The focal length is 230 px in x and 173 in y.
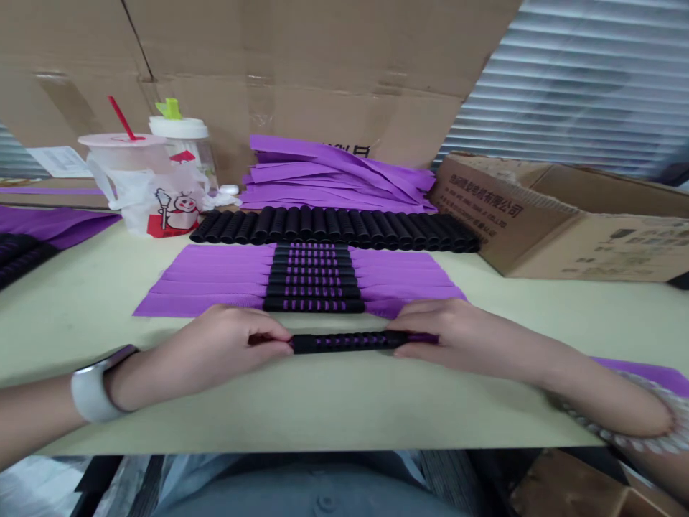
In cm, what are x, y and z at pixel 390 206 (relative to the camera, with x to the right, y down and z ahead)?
(9.8, -15.2, 51.7)

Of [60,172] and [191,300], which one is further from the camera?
[60,172]

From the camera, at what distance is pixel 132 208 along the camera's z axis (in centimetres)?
28.1

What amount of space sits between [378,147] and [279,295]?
0.483 m

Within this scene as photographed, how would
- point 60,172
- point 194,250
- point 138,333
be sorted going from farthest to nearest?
point 60,172 > point 194,250 > point 138,333

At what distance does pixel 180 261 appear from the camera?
0.954ft

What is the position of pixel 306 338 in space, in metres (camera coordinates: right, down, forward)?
(-0.037, 0.103, 0.215)

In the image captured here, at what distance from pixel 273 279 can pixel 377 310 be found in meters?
0.135

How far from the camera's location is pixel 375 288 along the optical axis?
11.84 inches

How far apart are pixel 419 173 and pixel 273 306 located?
511 millimetres

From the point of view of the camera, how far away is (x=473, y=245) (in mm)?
430

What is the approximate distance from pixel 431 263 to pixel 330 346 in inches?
9.79

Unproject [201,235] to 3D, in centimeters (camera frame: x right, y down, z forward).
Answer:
(-22.9, -4.7, 33.1)

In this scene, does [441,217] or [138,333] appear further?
[441,217]

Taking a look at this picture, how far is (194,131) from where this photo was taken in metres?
0.344

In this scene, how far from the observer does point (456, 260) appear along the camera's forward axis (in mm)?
411

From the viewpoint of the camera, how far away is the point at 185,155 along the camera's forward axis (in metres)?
0.329

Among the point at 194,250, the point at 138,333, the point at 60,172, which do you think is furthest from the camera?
the point at 60,172

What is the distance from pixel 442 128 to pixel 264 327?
60.5 centimetres

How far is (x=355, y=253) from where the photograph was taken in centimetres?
36.0

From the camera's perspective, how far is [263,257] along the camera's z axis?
1.024ft

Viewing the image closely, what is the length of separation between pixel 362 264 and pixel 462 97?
1.529ft
